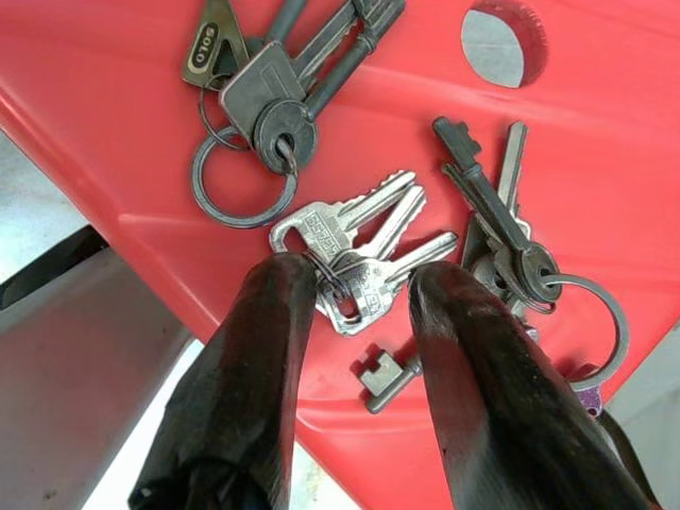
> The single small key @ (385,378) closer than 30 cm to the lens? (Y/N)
Y.
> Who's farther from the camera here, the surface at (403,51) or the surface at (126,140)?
The surface at (403,51).
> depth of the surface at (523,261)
12.4 cm.
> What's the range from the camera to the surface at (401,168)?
12.6 cm.
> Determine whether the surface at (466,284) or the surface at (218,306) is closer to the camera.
The surface at (466,284).
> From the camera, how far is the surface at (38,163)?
9.9 cm.
